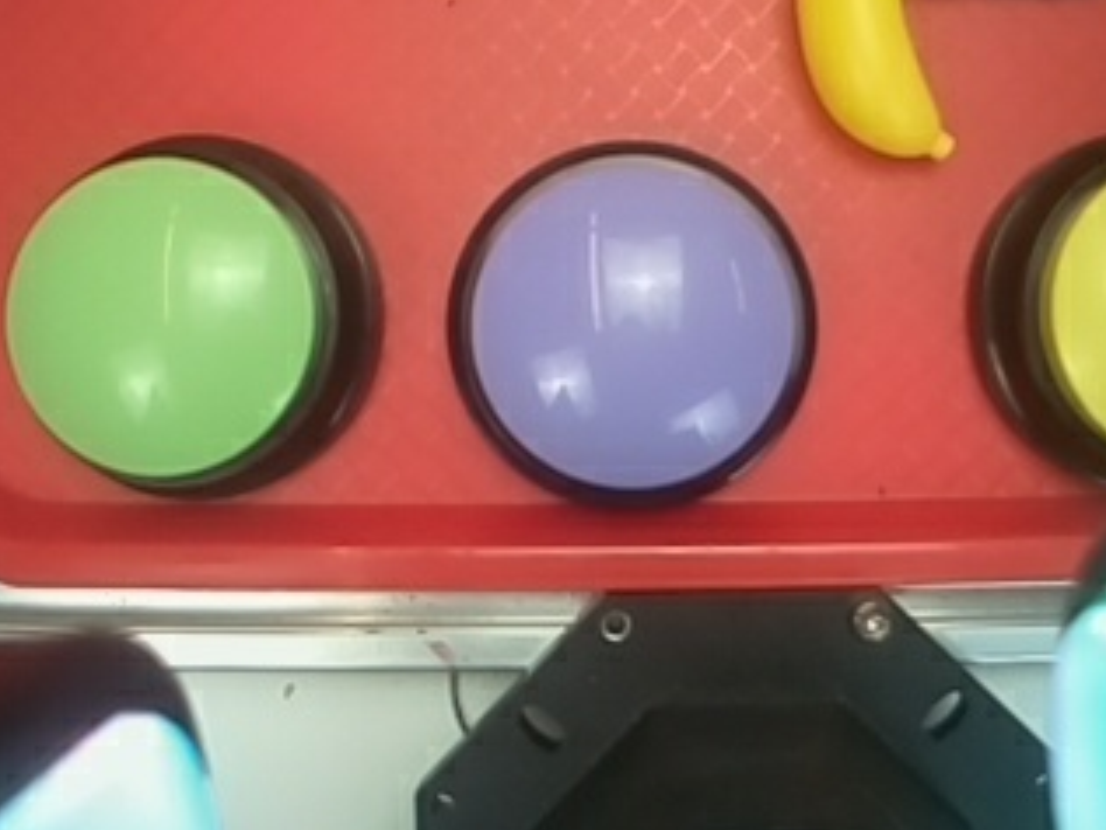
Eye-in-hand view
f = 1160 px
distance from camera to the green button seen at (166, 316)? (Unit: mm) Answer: I'd say 245 millimeters.
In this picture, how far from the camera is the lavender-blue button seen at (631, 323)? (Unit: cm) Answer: The depth is 24.8 centimeters.
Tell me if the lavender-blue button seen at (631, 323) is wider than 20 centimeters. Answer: Nope
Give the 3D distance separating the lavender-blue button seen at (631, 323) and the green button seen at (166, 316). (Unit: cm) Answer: It's about 10.0 centimeters.
